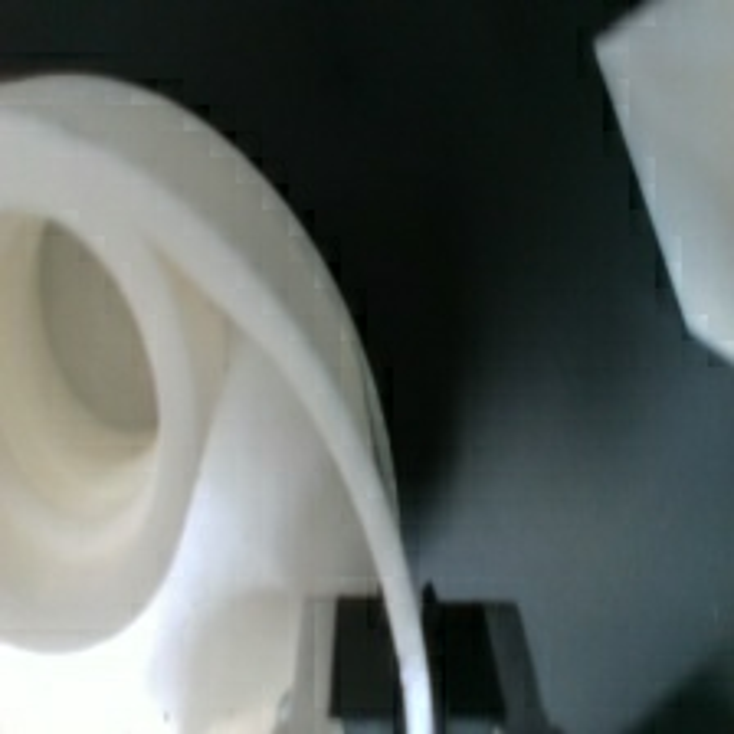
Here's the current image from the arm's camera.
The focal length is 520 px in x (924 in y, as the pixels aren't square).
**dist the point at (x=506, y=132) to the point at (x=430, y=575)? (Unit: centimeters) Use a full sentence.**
In the real scene, the point at (x=506, y=132) and the point at (x=430, y=575) are separated by 4.8 cm, point to point.

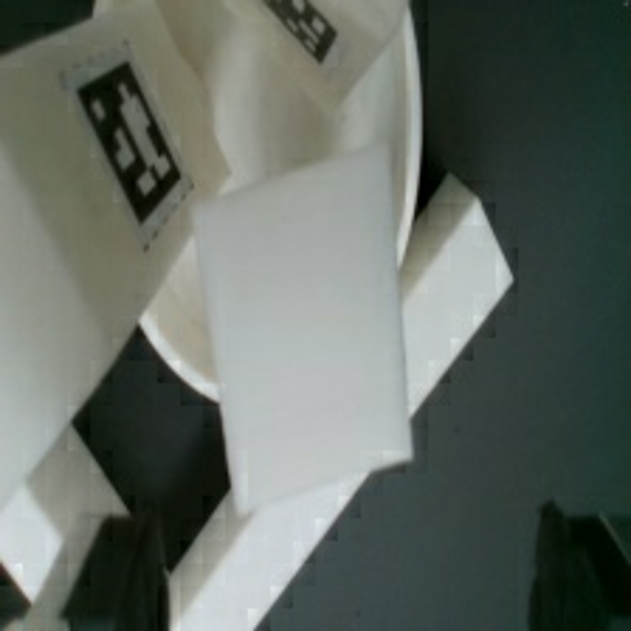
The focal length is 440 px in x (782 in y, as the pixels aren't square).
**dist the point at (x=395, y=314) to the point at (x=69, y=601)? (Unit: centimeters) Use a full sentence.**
In the real scene, the point at (x=395, y=314) and the point at (x=69, y=601) are separated by 5.8 cm, point to point.

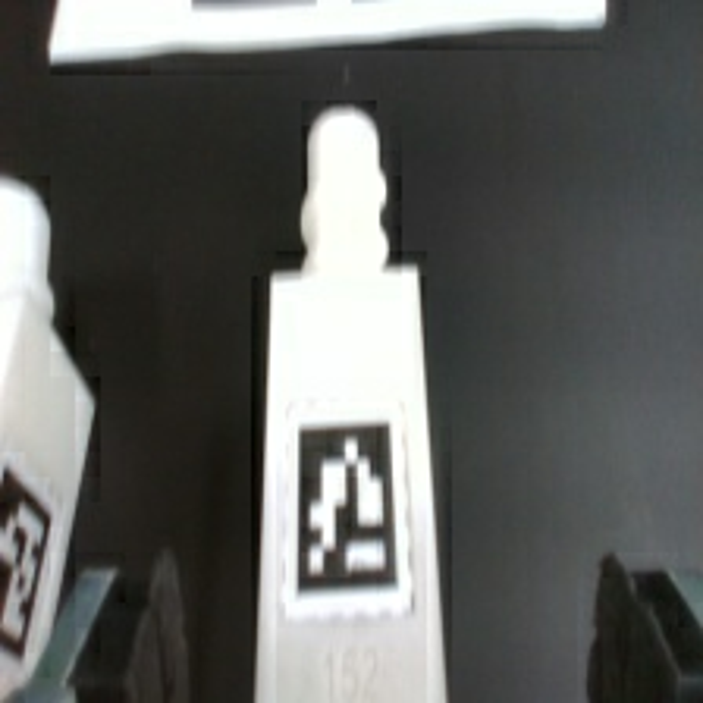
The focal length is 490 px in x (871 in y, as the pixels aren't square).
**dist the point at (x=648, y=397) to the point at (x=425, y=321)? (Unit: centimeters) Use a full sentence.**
In the real scene, the point at (x=648, y=397) and the point at (x=425, y=321) are separated by 6.7 cm, point to point.

